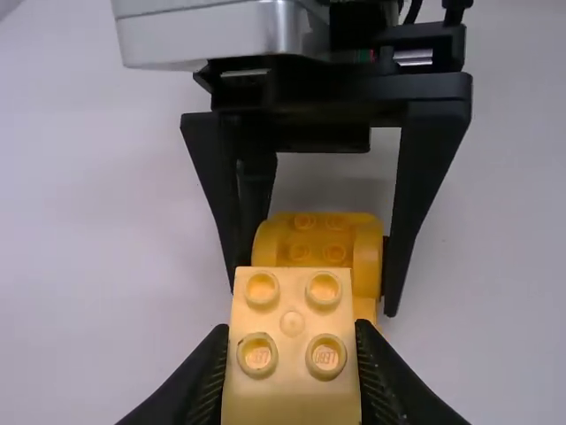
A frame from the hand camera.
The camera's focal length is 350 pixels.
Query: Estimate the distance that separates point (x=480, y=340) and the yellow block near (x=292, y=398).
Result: 0.11 metres
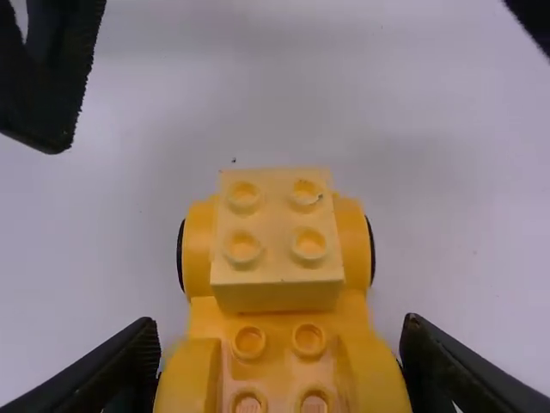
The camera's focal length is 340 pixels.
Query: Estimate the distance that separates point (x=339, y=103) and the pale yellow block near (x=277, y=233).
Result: 0.13 metres
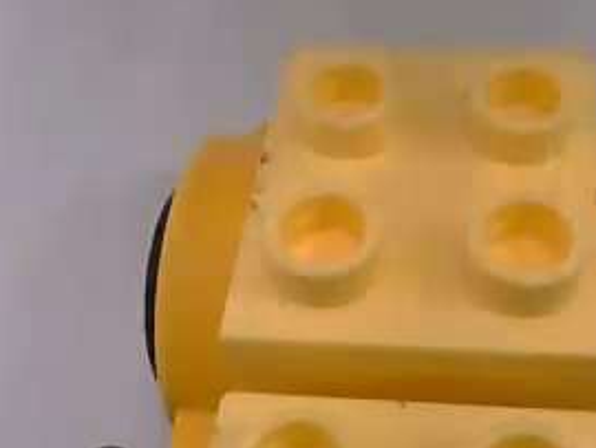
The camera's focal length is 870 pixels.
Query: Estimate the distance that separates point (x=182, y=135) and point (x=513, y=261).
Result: 0.08 metres
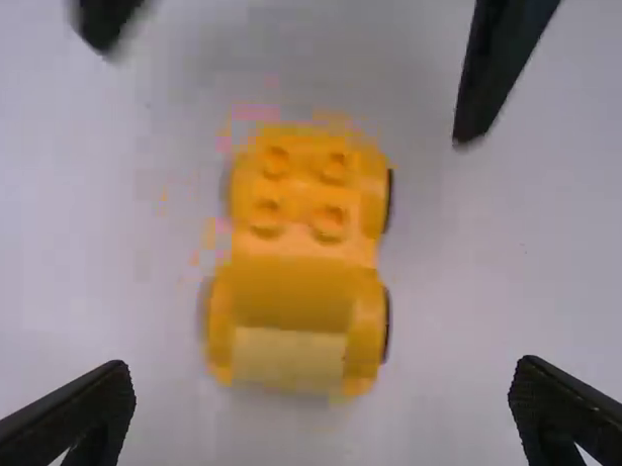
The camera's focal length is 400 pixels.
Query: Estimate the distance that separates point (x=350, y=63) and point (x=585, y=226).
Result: 0.13 metres
